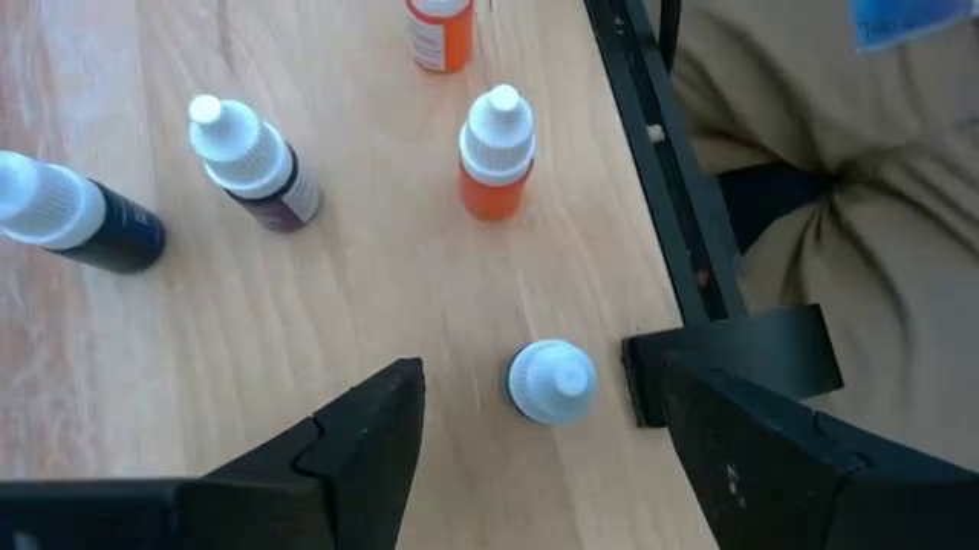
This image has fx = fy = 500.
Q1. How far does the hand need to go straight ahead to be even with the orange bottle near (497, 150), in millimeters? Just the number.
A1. 13

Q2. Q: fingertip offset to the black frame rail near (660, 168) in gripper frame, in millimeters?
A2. right by 41, up by 36, forward by 59

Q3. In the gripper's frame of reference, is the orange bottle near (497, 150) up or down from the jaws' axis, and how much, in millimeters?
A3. up by 45

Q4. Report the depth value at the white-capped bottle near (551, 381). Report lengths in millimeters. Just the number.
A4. 93

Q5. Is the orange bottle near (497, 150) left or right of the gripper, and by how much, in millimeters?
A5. left by 9

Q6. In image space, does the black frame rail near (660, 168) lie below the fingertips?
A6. no

